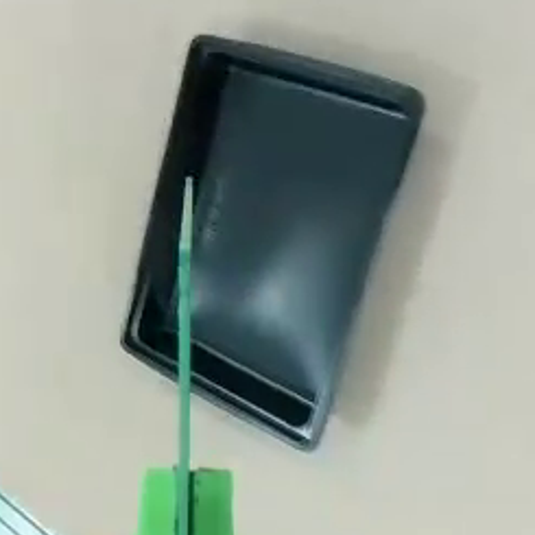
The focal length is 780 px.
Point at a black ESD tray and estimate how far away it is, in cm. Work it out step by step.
Position in the image: (291, 147)
Opposite edges: (207, 397), (314, 59)
Size in the image = sqrt((314 - 207)**2 + (397 - 59)**2) = 355 px
Physical size ~ 19.2 cm
Distance = focal length * physical size / size in the image = 780 * 19.2 / 355 = 42.2 cm
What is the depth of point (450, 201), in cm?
36.1
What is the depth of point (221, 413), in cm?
46.3
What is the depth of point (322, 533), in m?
0.427
